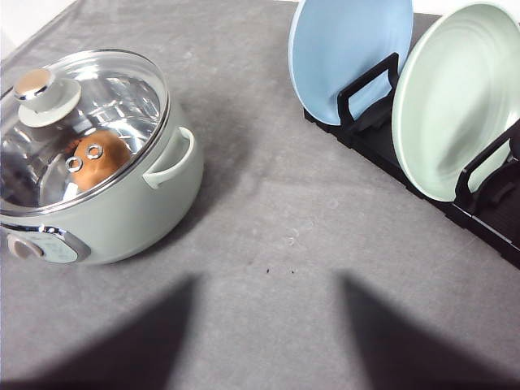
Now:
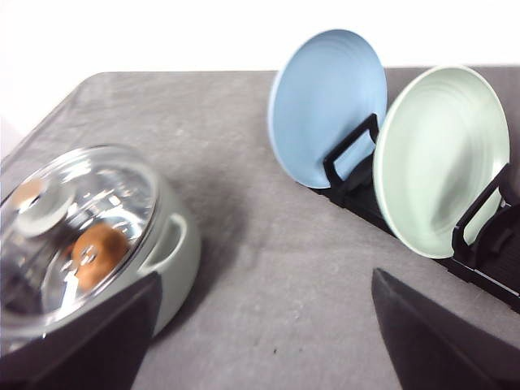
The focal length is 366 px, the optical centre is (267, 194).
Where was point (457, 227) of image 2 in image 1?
[464, 170]
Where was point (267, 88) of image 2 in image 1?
[285, 21]
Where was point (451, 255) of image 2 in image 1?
[452, 199]
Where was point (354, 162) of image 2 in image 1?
[367, 103]
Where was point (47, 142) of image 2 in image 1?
[47, 51]
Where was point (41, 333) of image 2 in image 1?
[37, 224]
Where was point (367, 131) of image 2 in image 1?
[386, 71]
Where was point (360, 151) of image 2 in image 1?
[375, 92]
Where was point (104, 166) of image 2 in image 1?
[113, 74]
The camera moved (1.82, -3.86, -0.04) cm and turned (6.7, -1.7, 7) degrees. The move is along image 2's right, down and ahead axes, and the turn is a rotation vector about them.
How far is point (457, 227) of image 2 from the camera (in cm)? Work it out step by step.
In image 1: (464, 170)
Lens distortion: small
With the camera's turn undone = (464, 170) rotated by (-6.7, 1.7, -7) degrees = (475, 188)
Disparity in y = 188 - 227 = -39 px
Pixels from centre = 188 - 194 = -6 px
Depth = (focal length × move down - pixels from centre × move ahead) / disparity = (366 × (-3.86) - (-6) × (-0.04)) / (-39) = (-1412.76 - 0.24) / (-39) = -1413 / (-39) = 36.2 cm
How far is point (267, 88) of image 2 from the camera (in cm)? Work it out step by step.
In image 1: (285, 21)
Lens distortion: small
With the camera's turn undone = (285, 21) rotated by (-6.7, 1.7, -7) degrees = (277, 69)
Disparity in y = 69 - 88 = -19 px
Pixels from centre = 69 - 194 = -125 px
Depth = (focal length × move down - pixels from centre × move ahead) / disparity = (366 × (-3.86) - (-125) × (-0.04)) / (-19) = (-1412.76 - 5) / (-19) = -1417.76 / (-19) = 74.6 cm
